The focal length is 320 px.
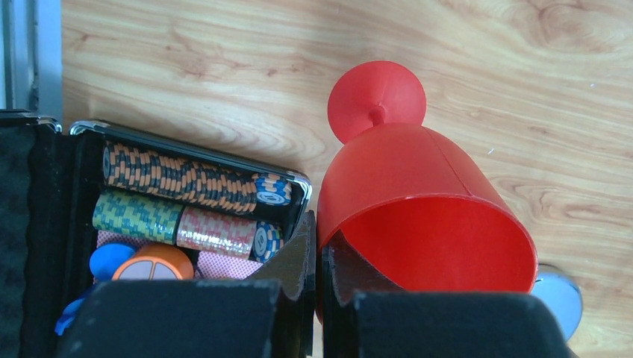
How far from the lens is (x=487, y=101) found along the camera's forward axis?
0.333 m

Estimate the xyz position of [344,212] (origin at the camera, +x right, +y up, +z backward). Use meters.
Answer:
(0.007, -0.010, -0.102)

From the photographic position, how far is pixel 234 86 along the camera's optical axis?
0.299 metres

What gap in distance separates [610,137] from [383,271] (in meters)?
0.380

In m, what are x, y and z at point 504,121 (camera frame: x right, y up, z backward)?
(0.195, 0.065, -0.343)

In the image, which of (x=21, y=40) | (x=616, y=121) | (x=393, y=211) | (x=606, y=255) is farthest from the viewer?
(x=606, y=255)

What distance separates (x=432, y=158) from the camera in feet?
0.357

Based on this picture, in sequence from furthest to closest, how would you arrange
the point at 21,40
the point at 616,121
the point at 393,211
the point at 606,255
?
the point at 606,255
the point at 616,121
the point at 21,40
the point at 393,211

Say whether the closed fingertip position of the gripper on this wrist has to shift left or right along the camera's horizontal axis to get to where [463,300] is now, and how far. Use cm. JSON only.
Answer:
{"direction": "right", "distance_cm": 1.6}

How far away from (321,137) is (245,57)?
10.3cm

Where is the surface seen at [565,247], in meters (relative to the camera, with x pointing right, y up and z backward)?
(0.310, -0.083, -0.406)

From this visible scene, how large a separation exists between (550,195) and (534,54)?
0.542ft

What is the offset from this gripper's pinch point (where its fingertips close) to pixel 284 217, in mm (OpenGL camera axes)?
(-36, -17, -169)

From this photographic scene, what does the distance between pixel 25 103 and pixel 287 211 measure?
25.2 centimetres

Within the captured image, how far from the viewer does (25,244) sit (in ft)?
0.903

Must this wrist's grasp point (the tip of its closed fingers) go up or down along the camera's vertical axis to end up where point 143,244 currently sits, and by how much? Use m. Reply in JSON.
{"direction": "down", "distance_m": 0.044}

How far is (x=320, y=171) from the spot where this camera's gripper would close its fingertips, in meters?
0.188

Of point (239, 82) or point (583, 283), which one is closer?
point (239, 82)

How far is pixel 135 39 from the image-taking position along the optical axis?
277 mm

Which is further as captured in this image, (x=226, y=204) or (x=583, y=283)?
(x=583, y=283)

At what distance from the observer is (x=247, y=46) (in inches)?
11.40

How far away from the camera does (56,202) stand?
10.70 inches

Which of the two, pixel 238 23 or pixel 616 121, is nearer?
pixel 238 23

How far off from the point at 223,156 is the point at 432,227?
0.196 meters

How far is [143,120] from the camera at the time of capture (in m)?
0.298

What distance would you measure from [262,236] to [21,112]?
0.209 m

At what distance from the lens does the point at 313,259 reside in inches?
3.71
